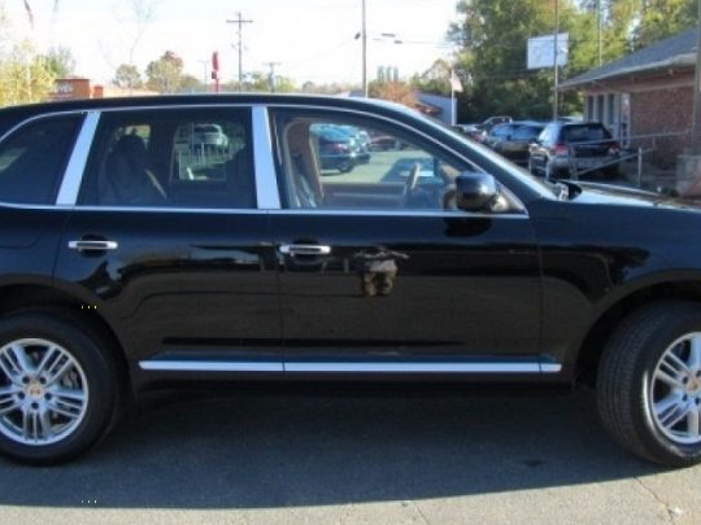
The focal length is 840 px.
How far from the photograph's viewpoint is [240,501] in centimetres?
386

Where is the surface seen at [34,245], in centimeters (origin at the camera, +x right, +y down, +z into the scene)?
(-154, -8, 406)

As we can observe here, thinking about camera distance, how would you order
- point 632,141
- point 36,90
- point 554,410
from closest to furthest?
point 554,410 → point 632,141 → point 36,90

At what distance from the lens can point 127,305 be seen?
4062mm

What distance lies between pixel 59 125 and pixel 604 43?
240 feet

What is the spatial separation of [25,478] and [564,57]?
162 ft

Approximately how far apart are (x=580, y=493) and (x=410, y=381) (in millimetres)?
922

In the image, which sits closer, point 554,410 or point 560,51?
point 554,410

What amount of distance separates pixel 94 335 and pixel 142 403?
1063 mm

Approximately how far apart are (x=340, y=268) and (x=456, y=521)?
1237 mm

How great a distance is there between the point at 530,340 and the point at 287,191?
1376 millimetres

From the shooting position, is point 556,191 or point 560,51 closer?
point 556,191

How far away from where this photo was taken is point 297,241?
3.98 m

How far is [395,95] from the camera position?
79.6 meters

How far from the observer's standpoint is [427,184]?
13.6 ft

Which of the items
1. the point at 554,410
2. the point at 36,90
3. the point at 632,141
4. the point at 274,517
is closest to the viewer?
the point at 274,517

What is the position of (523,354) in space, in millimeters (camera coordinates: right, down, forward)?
(831, 441, 4049)

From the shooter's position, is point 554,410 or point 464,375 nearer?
point 464,375

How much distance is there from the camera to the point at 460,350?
4053 millimetres

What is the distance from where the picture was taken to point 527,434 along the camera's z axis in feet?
15.1

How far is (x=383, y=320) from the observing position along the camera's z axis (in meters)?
4.01

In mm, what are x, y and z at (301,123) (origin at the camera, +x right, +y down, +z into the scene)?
(-248, -707, 4254)

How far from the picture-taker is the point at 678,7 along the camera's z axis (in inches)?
2777
